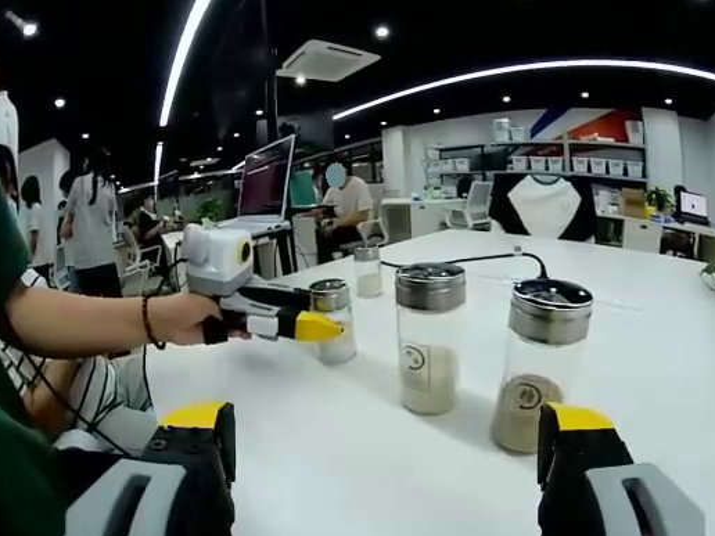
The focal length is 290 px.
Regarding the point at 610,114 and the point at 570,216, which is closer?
the point at 570,216

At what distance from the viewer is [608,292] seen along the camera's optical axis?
0.39 m

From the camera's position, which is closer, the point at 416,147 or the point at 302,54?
the point at 302,54

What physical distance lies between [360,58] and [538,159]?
11.118 ft

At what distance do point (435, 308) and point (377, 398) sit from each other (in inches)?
4.56

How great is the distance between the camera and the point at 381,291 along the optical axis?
0.52 metres

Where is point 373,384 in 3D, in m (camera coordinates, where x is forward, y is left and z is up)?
(0.274, -0.014, -0.116)

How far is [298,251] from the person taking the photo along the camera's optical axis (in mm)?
2380

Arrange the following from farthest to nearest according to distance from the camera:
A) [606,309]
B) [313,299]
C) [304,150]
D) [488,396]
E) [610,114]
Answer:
[610,114], [304,150], [606,309], [313,299], [488,396]

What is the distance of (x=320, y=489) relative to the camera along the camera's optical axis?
0.16m

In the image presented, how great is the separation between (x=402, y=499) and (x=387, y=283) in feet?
1.50

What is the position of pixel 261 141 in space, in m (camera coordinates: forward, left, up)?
(1.942, 0.727, 0.927)

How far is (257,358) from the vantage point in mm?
343

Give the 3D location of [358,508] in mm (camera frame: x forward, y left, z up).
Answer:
(139, 4, -153)

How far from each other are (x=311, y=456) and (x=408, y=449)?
7.5cm

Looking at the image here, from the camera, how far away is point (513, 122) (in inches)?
176.01

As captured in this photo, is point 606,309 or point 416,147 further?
point 416,147

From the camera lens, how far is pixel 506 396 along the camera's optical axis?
0.16 m

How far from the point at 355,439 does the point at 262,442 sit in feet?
0.26

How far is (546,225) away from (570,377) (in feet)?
3.52

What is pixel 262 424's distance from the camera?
0.23 metres

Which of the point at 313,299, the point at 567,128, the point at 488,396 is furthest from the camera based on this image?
the point at 567,128

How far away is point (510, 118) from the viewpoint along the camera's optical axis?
4.49 m
